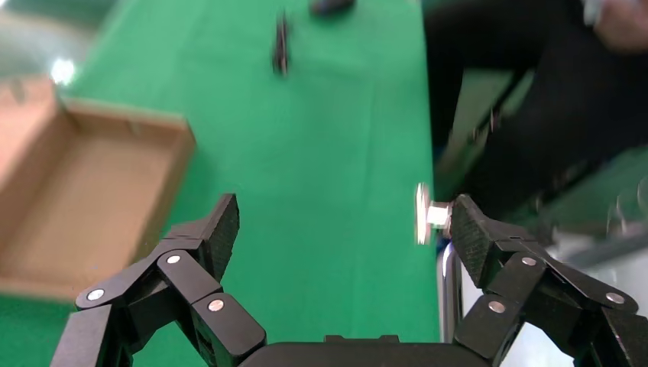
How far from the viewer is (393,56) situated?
2.062 feet

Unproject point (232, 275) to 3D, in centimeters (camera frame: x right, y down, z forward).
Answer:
(-11.2, 10.8, 40.5)

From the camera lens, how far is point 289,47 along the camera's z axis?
2.023 feet

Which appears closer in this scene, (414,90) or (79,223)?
(79,223)

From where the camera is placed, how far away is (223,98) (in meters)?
0.544

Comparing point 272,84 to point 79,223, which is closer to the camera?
point 79,223

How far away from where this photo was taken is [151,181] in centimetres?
44.5

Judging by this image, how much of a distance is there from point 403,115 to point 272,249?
1.024 ft

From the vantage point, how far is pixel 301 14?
66.3 centimetres

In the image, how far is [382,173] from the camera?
1.638ft

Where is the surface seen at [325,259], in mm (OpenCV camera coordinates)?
(0, 93, 428)

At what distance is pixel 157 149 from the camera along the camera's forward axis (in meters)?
0.467

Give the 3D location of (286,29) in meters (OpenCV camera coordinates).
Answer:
(-0.073, -0.304, 0.636)

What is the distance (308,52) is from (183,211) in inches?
14.46

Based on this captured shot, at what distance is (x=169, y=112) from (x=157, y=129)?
7.5 cm

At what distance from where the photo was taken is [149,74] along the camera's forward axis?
0.553 meters

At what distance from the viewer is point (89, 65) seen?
21.60 inches

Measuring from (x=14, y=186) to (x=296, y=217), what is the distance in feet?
1.130

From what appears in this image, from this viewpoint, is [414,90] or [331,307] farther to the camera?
[414,90]

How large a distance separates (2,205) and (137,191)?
0.139 metres
